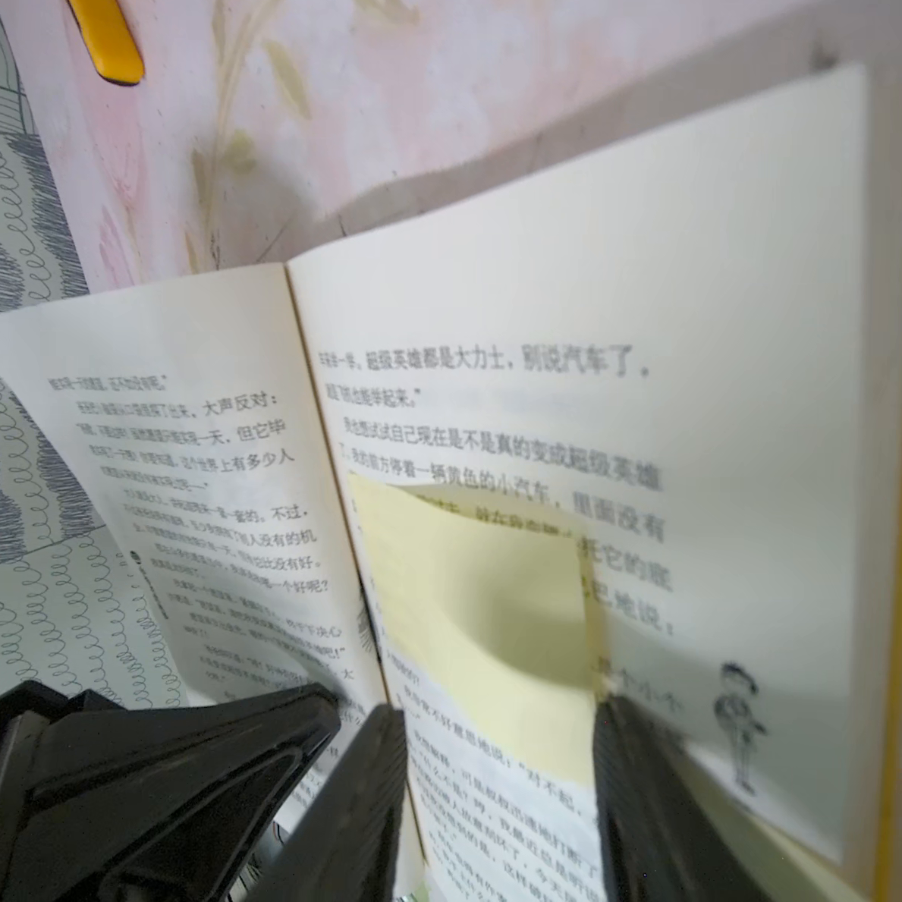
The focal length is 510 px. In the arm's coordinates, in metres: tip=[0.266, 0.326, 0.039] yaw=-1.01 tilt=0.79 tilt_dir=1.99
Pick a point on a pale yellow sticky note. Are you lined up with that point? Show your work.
Pale yellow sticky note: at (479, 587)
Spot straight below the gripper: (546, 685)
Error right in the picture ≈ -0.017 m
Error up in the picture ≈ 0.014 m
Picture right, in the arm's axes = (cos(yaw), sin(yaw)) = (cos(-1.01), sin(-1.01)) = (0.532, -0.847)
Picture up, in the arm's axes = (-sin(yaw), cos(yaw)) = (0.847, 0.532)
Move = error right × picture right + error up × picture up = -0.017 × (0.532, -0.847) + 0.014 × (0.847, 0.532) = (0.003, 0.022) m
New position = tip + move = (0.266, 0.326) + (0.003, 0.022) = (0.269, 0.348) m
Distance to move = √(0.003² + 0.022²) = 0.022 m
Lined up (within 0.02 m)? 0.022 ≥ 0.02, so no
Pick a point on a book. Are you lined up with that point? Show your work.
Book: at (610, 353)
Spot straight below the gripper: (546, 685)
Error right in the picture ≈ 0.010 m
Error up in the picture ≈ 0.065 m
Picture right, in the arm's axes = (cos(yaw), sin(yaw)) = (cos(-1.01), sin(-1.01)) = (0.532, -0.847)
Picture up, in the arm's axes = (-sin(yaw), cos(yaw)) = (0.847, 0.532)
Move = error right × picture right + error up × picture up = 0.010 × (0.532, -0.847) + 0.065 × (0.847, 0.532) = (0.060, 0.026) m
New position = tip + move = (0.266, 0.326) + (0.060, 0.026) = (0.326, 0.352) m
Distance to move = √(0.060² + 0.026²) = 0.065 m
Lined up (within 0.02 m)? 0.065 ≥ 0.02, so no
